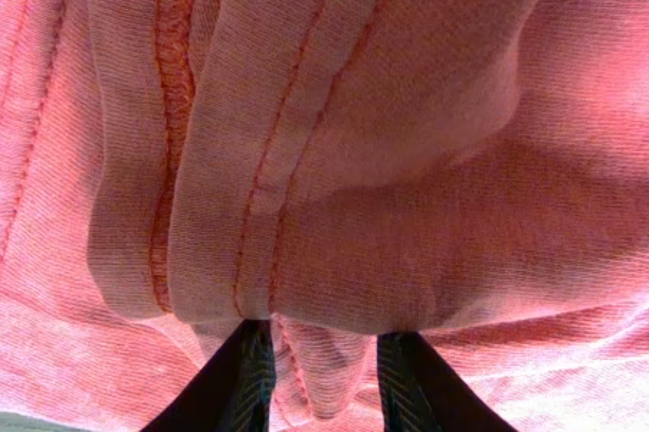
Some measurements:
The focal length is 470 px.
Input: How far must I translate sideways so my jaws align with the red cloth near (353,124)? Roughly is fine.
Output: right by 5 millimeters
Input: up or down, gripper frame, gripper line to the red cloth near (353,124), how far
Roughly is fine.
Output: up by 46 millimeters
